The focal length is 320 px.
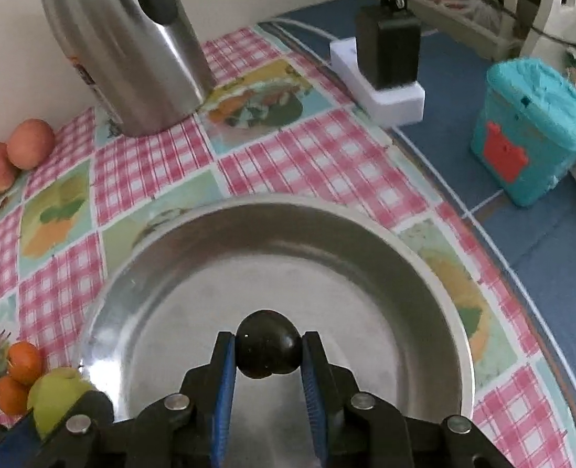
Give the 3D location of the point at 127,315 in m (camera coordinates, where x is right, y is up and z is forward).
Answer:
(-0.109, -0.055, 0.195)

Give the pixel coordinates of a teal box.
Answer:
(529, 129)

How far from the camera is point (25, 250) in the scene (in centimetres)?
26.6

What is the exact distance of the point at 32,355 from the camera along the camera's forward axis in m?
0.187

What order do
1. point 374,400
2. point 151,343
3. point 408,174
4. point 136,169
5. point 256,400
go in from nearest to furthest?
point 374,400 → point 256,400 → point 151,343 → point 408,174 → point 136,169

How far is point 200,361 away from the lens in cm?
18.8

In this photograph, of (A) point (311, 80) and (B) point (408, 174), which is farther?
(A) point (311, 80)

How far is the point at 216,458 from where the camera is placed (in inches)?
2.49

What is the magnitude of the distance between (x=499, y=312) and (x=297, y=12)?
0.460 metres

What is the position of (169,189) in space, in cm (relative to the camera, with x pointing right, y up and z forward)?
(-10.1, 3.9, 26.0)

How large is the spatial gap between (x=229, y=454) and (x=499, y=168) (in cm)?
27.0

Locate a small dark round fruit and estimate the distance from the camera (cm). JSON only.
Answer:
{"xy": [266, 344], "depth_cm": 11.0}

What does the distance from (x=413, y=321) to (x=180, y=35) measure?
0.308 m

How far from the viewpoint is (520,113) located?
154mm

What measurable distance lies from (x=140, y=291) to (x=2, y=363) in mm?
204

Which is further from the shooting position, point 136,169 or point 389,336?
point 136,169

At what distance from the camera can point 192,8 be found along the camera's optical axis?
347 millimetres

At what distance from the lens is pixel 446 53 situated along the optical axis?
1.004 ft

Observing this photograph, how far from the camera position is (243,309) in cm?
20.0
